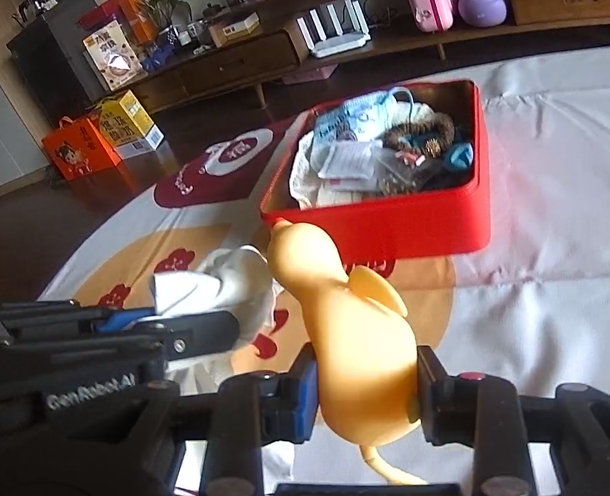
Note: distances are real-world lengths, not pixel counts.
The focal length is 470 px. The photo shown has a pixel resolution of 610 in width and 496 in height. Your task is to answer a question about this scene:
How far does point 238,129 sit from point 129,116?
1.923 feet

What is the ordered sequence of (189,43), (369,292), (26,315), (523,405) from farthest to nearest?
(189,43) > (26,315) > (369,292) > (523,405)

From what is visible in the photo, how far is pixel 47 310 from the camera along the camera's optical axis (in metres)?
0.206

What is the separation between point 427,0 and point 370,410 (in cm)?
169.5

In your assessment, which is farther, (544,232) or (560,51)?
(560,51)

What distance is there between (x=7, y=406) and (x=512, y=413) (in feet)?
0.445

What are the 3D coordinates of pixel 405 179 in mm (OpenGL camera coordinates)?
(80, 55, -368)

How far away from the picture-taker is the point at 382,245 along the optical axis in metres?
0.374

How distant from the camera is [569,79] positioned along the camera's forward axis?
0.472 meters

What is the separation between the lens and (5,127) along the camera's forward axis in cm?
265.3

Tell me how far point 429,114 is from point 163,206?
0.374 m

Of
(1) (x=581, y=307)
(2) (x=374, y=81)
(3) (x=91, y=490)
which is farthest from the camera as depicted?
(2) (x=374, y=81)

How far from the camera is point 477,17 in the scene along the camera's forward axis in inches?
57.06

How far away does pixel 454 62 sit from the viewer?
5.510ft

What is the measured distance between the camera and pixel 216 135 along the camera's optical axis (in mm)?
2022

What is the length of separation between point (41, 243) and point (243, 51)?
4.406 feet

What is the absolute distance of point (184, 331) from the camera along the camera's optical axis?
0.189 metres

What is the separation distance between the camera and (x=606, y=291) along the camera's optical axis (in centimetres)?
26.9

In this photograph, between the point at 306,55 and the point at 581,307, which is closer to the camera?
the point at 581,307

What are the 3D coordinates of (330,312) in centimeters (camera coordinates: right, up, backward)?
(0.7, -1.9, -13.6)

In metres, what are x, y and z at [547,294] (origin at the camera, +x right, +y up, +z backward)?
(0.163, -0.032, -0.287)

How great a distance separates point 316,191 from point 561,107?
11.13 inches

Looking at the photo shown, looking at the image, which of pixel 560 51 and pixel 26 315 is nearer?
pixel 26 315
